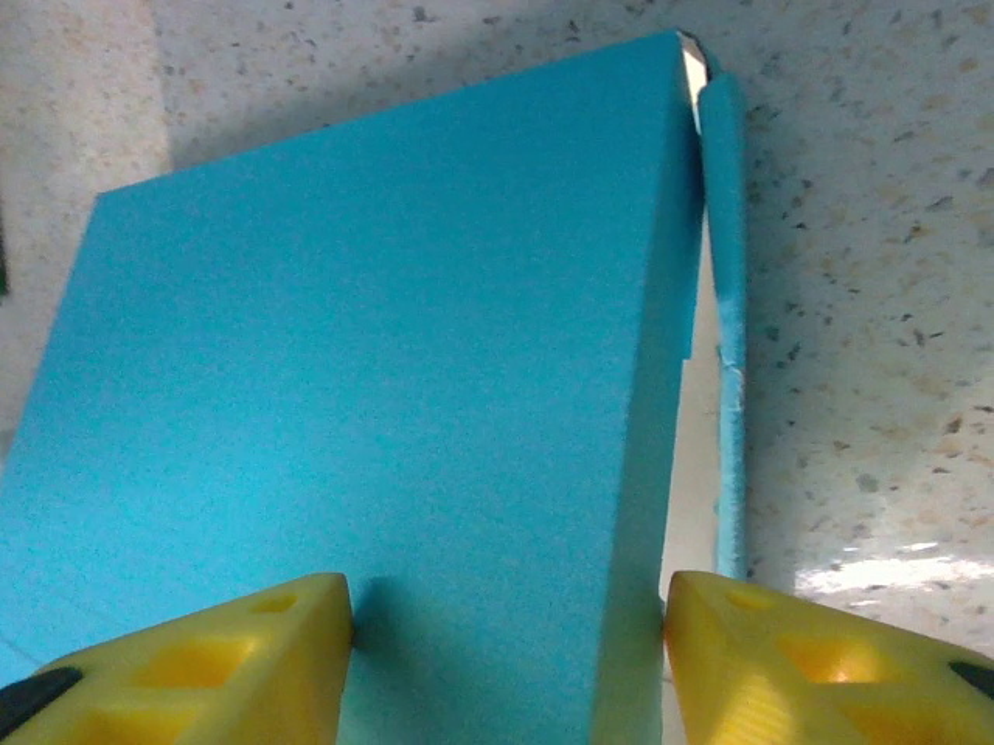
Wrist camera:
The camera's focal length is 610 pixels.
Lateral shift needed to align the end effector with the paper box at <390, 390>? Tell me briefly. That's 21 millimeters to the left.
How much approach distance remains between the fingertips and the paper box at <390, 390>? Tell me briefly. Close to 27 millimeters.
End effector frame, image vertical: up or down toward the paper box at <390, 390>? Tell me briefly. It has to go up to point at the paper box at <390, 390>.
